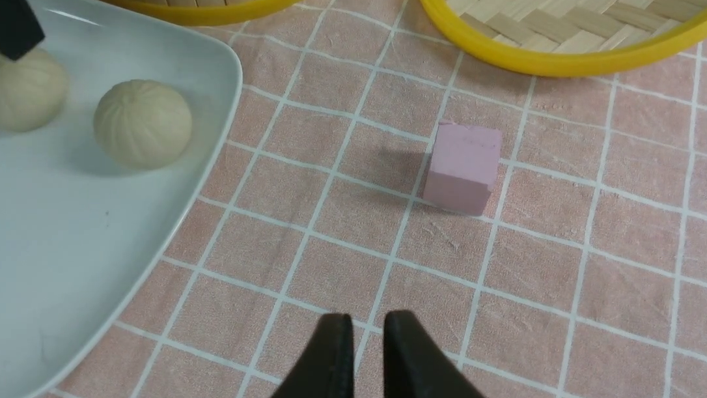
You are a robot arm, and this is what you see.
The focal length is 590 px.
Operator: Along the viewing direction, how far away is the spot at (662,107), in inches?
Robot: 14.8 inches
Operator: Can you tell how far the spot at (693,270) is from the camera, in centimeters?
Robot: 32.1 centimeters
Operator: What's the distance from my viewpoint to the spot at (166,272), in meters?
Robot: 0.315 meters
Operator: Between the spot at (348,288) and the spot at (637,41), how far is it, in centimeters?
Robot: 23.2 centimeters
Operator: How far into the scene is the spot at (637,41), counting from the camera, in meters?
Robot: 0.367 meters
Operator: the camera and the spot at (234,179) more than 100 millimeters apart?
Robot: yes
